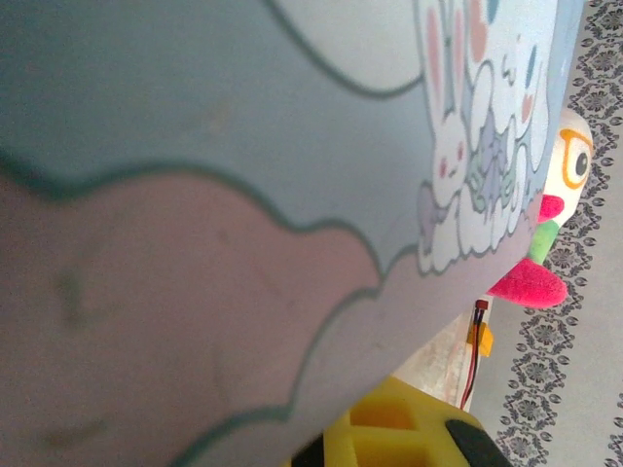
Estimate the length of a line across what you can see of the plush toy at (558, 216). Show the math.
Actual size: about 16.3 cm
Opposite edges: (523, 304), (591, 137)
Size in the image = sqrt((591 - 523)^2 + (304 - 137)^2) = 180 px
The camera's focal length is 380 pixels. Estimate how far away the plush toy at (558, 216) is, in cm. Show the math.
Depth = focal length * actual size / size in the image = 380 * 16.3 / 180 = 34.4 cm
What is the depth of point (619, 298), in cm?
53.1
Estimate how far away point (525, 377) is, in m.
0.587
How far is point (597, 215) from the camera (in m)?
0.554
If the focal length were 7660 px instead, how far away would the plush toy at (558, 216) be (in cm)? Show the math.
Depth = focal length * actual size / size in the image = 7660 * 16.3 / 180 = 693.7 cm
